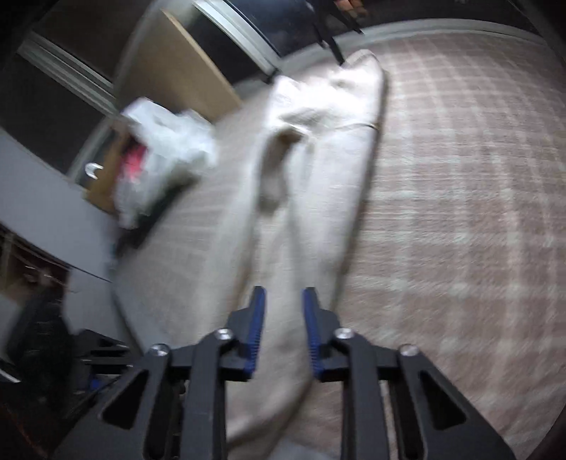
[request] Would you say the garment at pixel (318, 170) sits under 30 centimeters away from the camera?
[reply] yes
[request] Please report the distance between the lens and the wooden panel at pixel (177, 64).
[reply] 42.7 centimeters
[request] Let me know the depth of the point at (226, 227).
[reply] 27.6 centimeters
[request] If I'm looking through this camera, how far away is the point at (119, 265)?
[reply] 69.0 centimeters
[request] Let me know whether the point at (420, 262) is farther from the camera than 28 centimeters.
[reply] no
